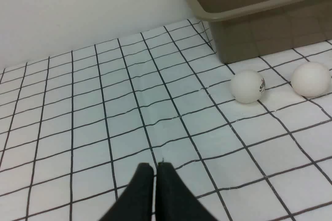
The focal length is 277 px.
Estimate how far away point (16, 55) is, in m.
0.548
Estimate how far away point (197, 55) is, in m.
0.447
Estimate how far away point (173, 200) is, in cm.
8.4
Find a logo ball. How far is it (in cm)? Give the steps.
Position in the image: (247, 86)
Endpoints: (244, 70), (251, 103)
Span in the image = sqrt((251 - 244)^2 + (103 - 70)^2) = 34 px
True span ≈ 3.9 cm
Distance from the camera = focal length * true span / span in the image = 277 * 3.9 / 34 = 31.8 cm
